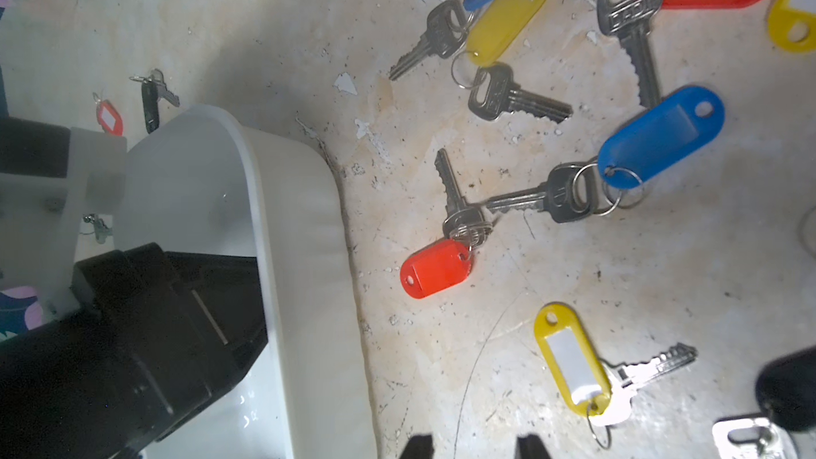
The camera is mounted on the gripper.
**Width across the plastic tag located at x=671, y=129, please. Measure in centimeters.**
~2.1 cm

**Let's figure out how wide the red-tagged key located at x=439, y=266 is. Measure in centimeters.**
~2.3 cm

